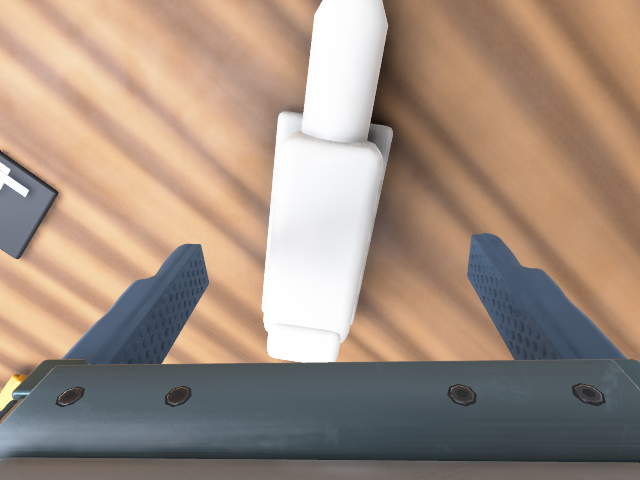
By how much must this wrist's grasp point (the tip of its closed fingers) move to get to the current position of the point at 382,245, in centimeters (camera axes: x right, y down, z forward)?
(3.3, -0.5, 7.7)

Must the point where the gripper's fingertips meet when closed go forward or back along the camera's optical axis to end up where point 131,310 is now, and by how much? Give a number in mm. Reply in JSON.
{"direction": "back", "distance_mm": 45}

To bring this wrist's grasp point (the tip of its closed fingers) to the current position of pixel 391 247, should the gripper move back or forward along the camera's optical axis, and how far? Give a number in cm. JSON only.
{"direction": "forward", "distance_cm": 7.7}

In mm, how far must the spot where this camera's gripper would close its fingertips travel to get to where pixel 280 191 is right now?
41

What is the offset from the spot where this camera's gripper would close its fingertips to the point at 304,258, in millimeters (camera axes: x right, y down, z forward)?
(-13, 1, 25)

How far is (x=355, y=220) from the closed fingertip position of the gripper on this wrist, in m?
0.025

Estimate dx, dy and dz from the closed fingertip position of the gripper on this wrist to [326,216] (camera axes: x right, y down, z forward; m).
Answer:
(-0.003, -0.019, 0.015)

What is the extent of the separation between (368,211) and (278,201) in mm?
42

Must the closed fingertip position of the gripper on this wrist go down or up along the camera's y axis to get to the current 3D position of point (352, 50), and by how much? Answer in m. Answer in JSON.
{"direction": "up", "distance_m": 0.085}

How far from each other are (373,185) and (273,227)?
2.04 inches

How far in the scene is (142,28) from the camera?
0.196 m

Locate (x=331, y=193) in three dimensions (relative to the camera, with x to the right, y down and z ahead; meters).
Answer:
(0.005, -0.021, 0.174)

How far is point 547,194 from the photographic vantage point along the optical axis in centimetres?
22.1

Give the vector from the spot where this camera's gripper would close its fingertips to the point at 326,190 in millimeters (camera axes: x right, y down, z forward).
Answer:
(-3, -31, 10)

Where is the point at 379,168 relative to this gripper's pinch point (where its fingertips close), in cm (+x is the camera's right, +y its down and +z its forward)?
(2.0, -4.0, 0.8)

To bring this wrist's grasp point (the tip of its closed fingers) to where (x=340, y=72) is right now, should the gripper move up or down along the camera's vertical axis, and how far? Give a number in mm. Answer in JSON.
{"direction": "up", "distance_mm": 78}

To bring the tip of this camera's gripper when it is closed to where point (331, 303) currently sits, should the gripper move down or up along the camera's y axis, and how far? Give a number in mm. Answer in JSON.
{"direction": "down", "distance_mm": 24}

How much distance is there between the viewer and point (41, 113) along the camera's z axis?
8.58 inches

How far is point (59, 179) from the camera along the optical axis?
23.4 cm

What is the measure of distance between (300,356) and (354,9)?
0.166m
